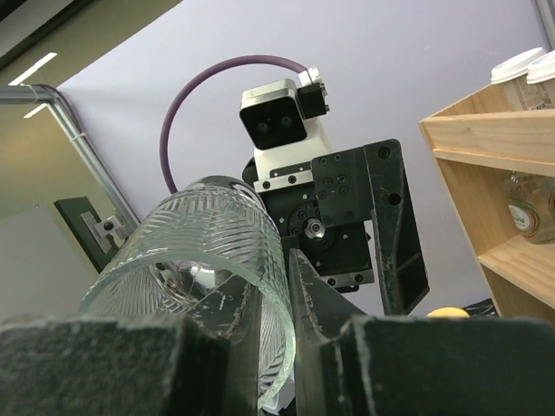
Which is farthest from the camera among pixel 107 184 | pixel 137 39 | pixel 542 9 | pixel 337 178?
pixel 107 184

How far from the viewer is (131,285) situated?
0.122 m

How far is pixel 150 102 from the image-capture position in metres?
0.858

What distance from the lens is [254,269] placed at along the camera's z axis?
0.367 ft

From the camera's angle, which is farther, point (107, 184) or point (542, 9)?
point (107, 184)

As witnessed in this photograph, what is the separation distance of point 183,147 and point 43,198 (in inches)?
88.82

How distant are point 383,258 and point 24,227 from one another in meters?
2.623

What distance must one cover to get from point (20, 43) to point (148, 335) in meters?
2.996

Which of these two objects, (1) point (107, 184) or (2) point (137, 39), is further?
(1) point (107, 184)

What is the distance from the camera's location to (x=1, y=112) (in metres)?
2.475

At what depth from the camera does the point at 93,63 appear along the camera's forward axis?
2.794 ft

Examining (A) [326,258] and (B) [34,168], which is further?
(B) [34,168]

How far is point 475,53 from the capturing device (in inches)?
28.46

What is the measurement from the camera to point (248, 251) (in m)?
0.110

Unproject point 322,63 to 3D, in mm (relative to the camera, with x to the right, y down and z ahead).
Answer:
(98, -314, 774)

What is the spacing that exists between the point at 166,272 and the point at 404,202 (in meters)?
0.152

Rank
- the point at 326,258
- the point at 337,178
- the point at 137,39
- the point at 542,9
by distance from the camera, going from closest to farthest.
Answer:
the point at 337,178 → the point at 326,258 → the point at 542,9 → the point at 137,39

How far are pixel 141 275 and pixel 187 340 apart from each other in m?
0.097

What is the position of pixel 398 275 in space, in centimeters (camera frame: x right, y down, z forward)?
(6.5, 3.6, 18.9)

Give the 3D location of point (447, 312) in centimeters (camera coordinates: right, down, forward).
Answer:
(38.9, 23.8, 79.8)

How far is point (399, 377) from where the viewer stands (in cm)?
3.1

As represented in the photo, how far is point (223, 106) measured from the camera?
0.837 meters
